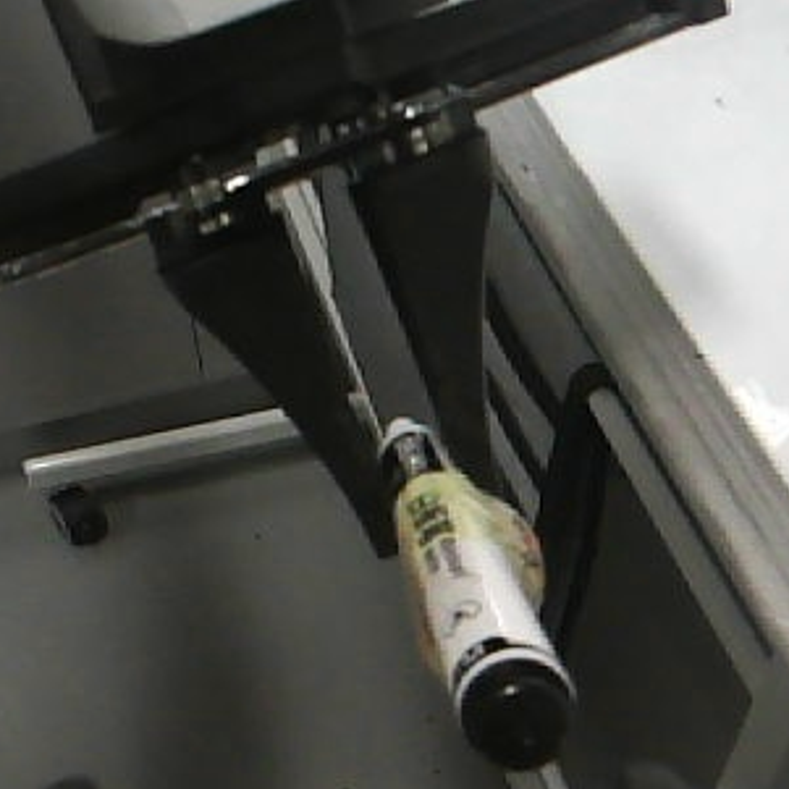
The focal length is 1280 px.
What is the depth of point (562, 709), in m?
0.155
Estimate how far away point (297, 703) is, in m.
1.256
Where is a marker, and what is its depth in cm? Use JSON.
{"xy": [467, 601], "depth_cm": 17.3}
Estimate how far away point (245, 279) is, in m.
0.222
